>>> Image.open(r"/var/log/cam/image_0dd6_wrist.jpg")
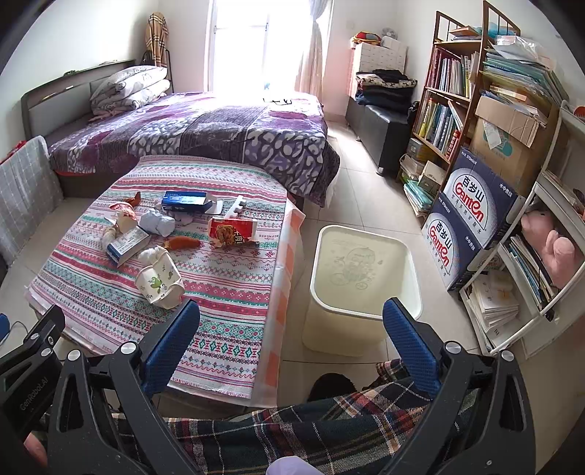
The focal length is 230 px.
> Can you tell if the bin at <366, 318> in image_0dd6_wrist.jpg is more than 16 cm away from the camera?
yes
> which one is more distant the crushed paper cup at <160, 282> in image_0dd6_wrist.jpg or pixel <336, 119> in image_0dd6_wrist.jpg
The more distant is pixel <336, 119> in image_0dd6_wrist.jpg.
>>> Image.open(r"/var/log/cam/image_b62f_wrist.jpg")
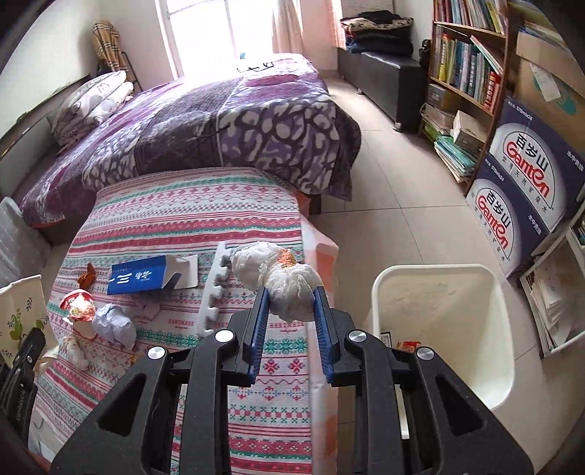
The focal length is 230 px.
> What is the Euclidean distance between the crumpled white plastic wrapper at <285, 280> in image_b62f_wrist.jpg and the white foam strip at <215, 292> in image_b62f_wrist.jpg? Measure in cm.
About 16.7 cm.
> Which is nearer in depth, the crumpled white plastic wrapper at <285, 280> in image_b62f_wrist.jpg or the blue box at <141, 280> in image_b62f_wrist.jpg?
Going with the crumpled white plastic wrapper.
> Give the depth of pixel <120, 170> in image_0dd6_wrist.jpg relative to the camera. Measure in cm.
75.9 cm from the camera.
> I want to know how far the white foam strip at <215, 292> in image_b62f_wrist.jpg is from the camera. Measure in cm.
About 25.8 cm.
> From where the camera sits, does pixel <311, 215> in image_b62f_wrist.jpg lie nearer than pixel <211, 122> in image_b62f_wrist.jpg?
no
